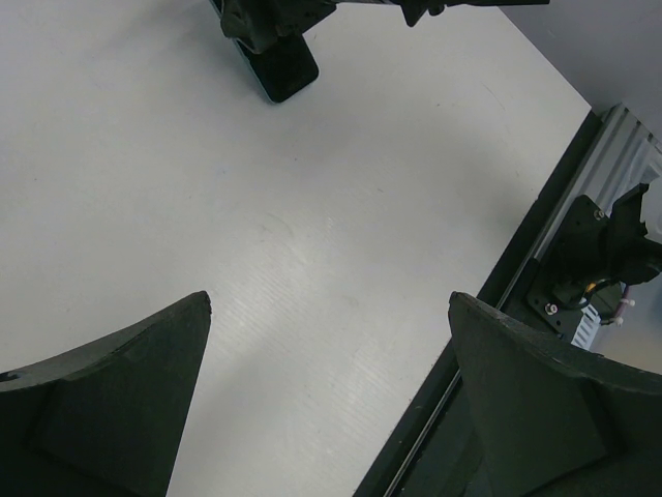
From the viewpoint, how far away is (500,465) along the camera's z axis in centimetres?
10.4

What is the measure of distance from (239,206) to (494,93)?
1.281ft

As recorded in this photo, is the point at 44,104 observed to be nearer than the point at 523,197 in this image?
Yes

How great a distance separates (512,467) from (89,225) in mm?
371

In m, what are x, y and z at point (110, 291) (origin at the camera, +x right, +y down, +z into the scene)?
(-0.193, 0.031, 0.347)

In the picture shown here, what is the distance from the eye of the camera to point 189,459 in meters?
0.341

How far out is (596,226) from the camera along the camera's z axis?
54.6 centimetres

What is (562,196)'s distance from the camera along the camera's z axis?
557mm

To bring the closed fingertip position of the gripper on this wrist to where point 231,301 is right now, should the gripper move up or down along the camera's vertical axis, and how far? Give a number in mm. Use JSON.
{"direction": "down", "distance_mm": 27}

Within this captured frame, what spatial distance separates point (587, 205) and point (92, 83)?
0.608m

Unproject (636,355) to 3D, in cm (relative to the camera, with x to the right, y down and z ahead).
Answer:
(40.4, 13.4, 53.5)

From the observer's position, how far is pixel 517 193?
1.735 feet

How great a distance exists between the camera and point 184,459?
1.115 ft

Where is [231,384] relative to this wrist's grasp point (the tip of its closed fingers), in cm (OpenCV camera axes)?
(-9.1, 9.9, 21.5)

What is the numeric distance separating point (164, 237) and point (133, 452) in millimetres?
305

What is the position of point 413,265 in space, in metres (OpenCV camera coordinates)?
(0.089, 0.012, 0.454)

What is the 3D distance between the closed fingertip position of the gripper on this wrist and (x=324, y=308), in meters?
0.262

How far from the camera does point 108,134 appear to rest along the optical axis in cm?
37.4

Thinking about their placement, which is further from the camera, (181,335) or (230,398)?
(230,398)

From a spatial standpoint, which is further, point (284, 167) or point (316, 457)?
point (284, 167)

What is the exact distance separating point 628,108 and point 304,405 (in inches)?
26.73

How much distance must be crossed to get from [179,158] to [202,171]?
0.024 metres

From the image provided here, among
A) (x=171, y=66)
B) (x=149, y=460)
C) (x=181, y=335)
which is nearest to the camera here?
(x=149, y=460)

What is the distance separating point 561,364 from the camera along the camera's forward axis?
0.081m

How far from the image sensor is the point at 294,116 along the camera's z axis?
44.3 cm

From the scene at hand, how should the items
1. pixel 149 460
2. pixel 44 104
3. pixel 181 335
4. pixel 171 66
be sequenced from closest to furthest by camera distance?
pixel 149 460 < pixel 181 335 < pixel 44 104 < pixel 171 66

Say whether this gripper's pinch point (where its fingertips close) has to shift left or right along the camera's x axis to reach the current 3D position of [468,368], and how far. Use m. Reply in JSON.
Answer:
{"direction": "right", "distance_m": 0.044}
